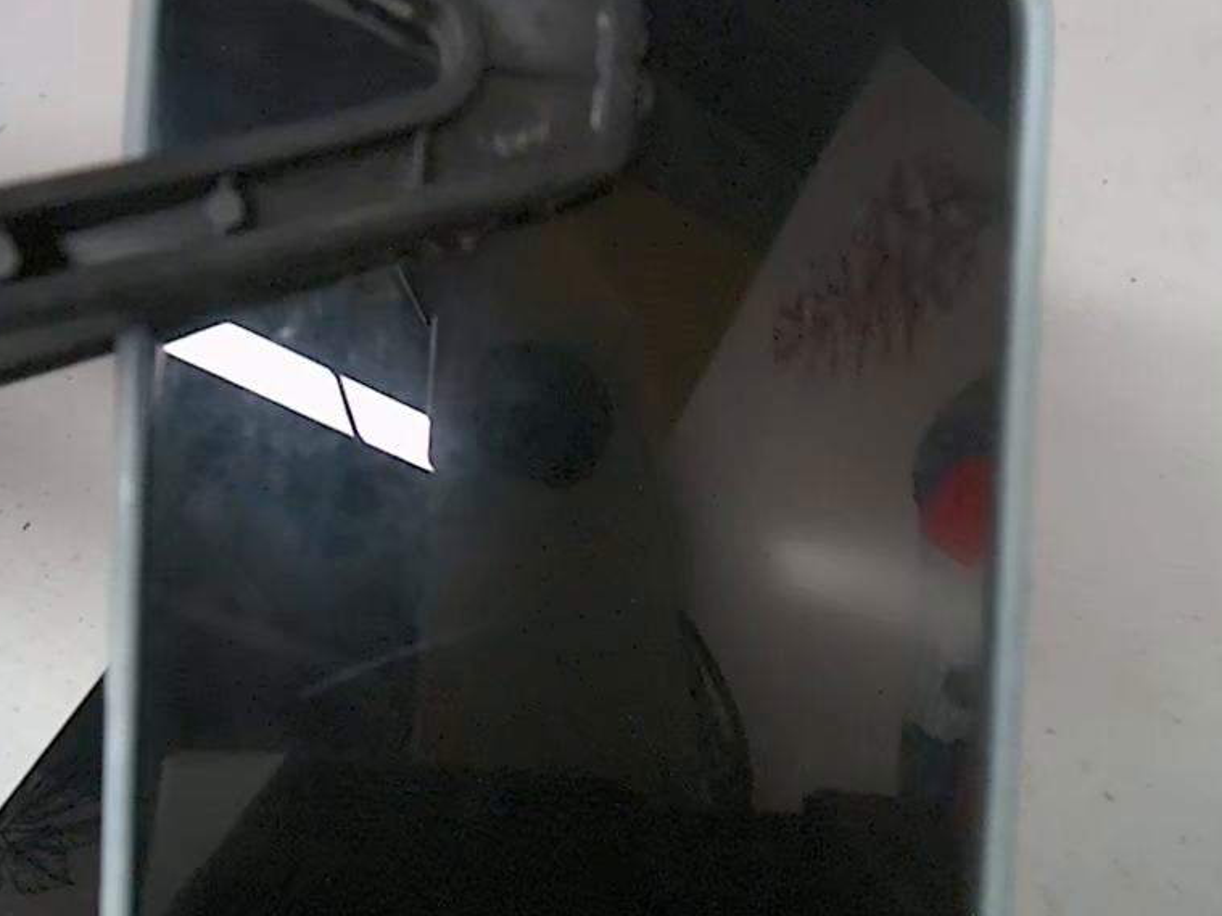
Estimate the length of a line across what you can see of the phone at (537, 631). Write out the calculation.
Actual size ≈ 7.0 cm
Edge pixels: (123, 616), (1009, 650)
Size in pixels = √((1009 - 123)² + (650 - 616)²) = 887 px
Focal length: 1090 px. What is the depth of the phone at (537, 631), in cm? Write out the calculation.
Depth = focal length · actual size / size in pixels = 1090 · 7.0 / 887 = 8.6 cm
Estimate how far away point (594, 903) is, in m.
0.09
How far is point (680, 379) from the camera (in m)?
0.09
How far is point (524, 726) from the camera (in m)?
0.09
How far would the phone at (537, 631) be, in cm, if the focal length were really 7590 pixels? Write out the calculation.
Depth = focal length · actual size / size in pixels = 7590 · 7.0 / 887 = 59.9 cm
